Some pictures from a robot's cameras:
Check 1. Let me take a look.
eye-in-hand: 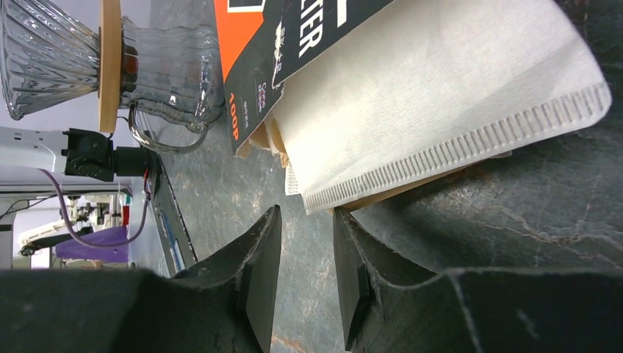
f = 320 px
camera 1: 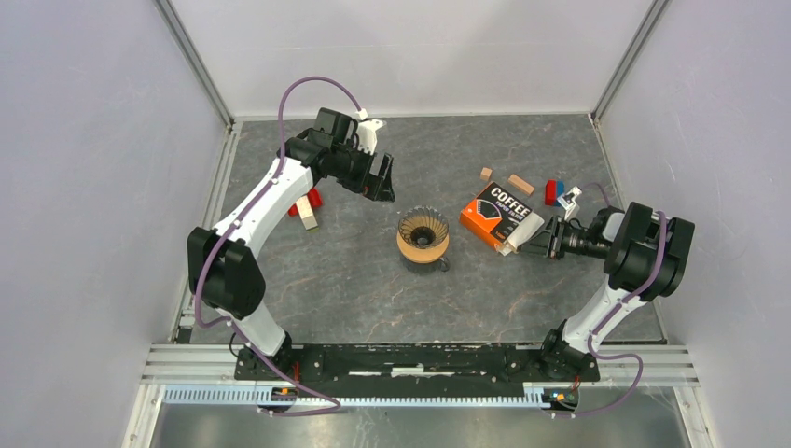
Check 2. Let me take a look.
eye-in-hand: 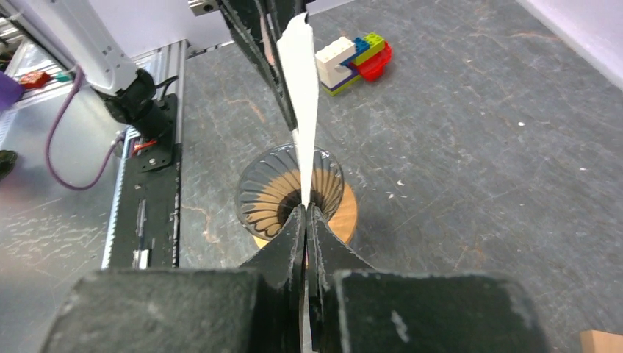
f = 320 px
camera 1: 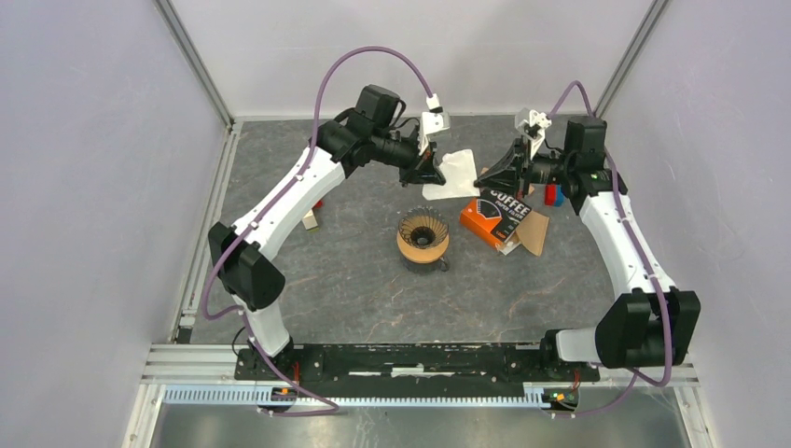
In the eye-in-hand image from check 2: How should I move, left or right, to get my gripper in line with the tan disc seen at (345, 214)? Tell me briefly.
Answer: That's right.
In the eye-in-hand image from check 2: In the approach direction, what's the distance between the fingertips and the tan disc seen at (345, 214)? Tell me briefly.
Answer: Something like 103 mm.
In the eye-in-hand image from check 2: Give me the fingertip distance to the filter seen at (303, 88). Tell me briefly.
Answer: Around 57 mm to the filter seen at (303, 88).
